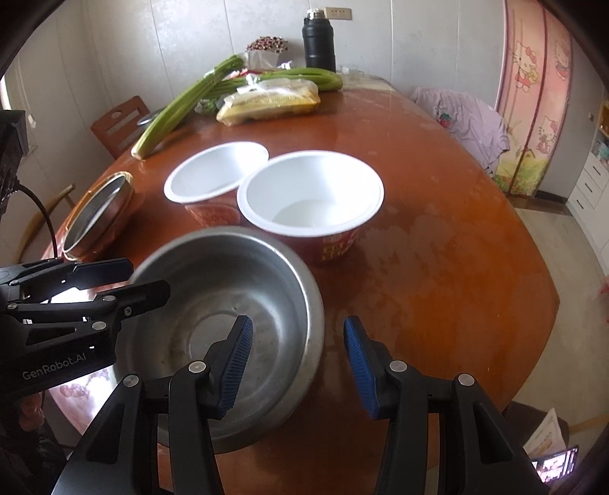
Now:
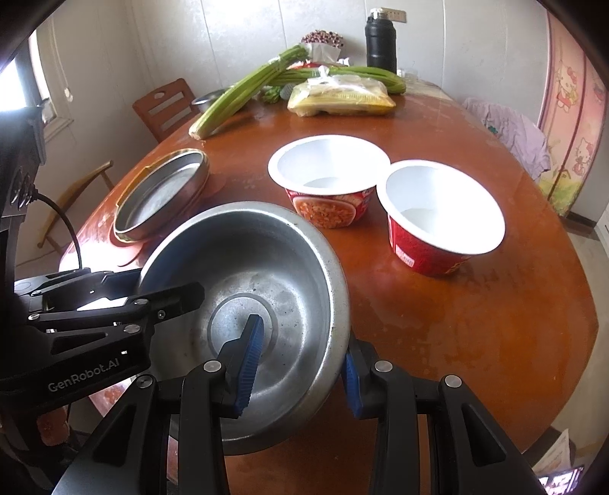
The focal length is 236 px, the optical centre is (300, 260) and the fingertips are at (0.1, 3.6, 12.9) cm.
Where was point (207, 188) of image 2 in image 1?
[131, 206]
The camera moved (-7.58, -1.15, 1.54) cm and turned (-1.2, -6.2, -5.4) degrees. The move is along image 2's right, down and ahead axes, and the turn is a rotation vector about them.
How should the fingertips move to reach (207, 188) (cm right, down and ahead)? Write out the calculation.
Match in image 1: (131, 206)
Lens distortion: too large to triangulate
Depth ≈ 23.3 cm
Right of the camera ≈ -10.0 cm
Down from the camera ≈ -7.8 cm
From the fingertips = (right, down, depth) - fingertips = (-10.0, -7.8, 23.3) - (0.1, 3.6, 12.9) = (-10.1, -11.4, 10.4) cm
Between the fingers? no
